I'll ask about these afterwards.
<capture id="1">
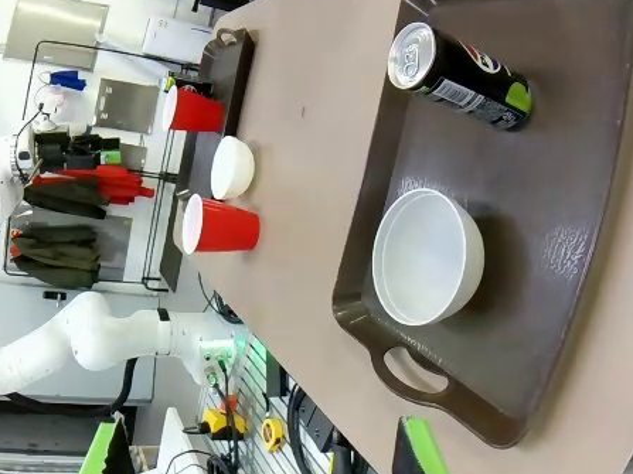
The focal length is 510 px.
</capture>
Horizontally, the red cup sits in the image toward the left.
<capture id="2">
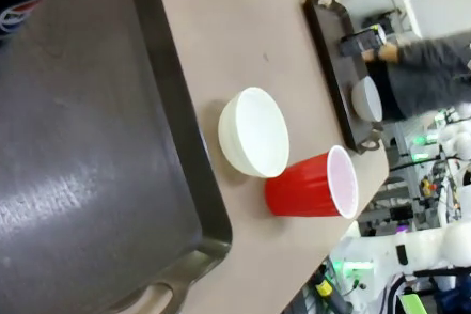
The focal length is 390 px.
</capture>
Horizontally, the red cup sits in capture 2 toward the right.
